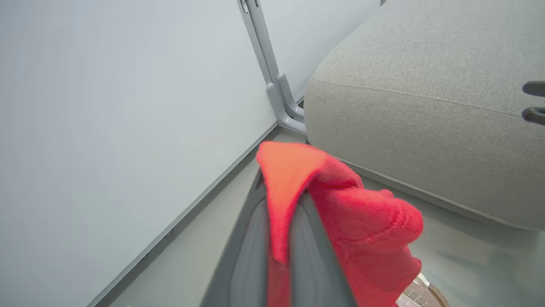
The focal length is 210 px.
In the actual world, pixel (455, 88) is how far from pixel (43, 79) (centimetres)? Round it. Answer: Approximately 72 centimetres.
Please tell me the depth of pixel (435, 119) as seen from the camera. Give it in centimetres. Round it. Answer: Depth: 35 centimetres.
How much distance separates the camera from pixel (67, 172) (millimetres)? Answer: Around 411 millimetres.
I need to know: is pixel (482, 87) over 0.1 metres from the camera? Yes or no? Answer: Yes.
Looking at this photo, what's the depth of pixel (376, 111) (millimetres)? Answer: 417 millimetres from the camera.
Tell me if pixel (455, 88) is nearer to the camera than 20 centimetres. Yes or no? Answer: No.
